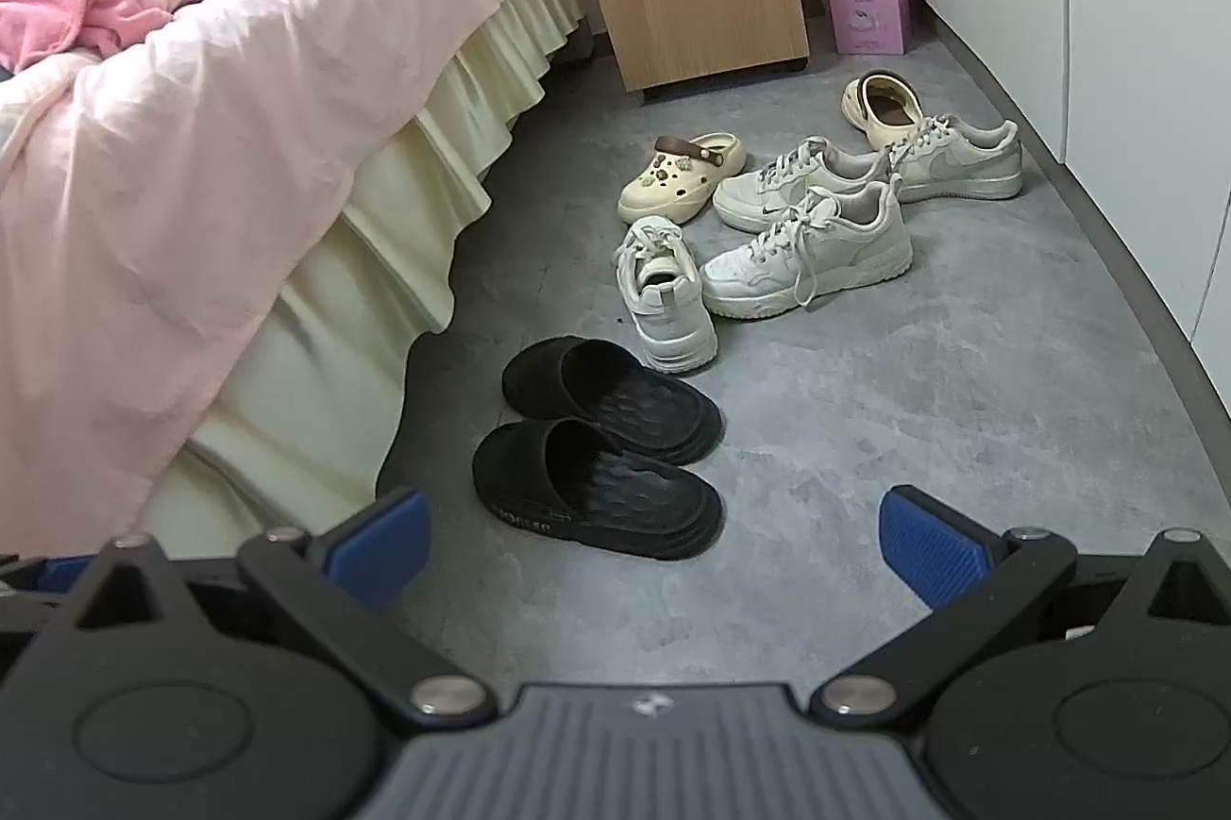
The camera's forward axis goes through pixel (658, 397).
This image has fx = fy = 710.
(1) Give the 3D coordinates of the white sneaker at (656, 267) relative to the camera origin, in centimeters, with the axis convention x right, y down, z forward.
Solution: (0.0, -8.1, 84.9)
